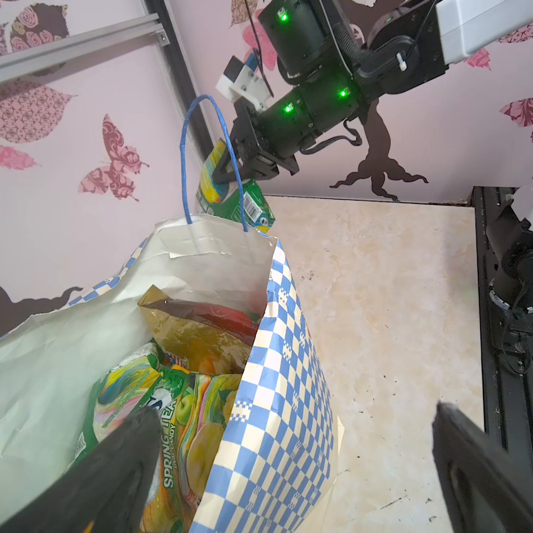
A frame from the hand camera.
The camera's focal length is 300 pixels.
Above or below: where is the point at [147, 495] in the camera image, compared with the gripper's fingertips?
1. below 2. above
1
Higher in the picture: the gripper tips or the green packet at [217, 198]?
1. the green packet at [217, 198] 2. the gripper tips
1
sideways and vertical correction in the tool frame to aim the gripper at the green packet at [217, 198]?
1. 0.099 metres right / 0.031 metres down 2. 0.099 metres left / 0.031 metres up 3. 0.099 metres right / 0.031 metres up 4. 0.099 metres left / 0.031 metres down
4
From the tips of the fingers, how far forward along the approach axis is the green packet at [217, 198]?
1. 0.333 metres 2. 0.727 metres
1
